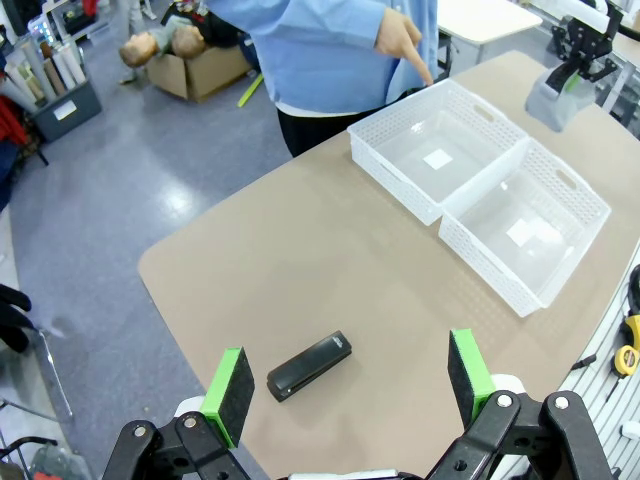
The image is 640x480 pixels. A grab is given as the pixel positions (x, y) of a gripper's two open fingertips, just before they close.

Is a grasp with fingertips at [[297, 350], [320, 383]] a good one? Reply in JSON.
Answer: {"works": true}

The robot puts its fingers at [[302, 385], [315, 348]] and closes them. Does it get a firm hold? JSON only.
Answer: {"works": false, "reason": "too_narrow"}

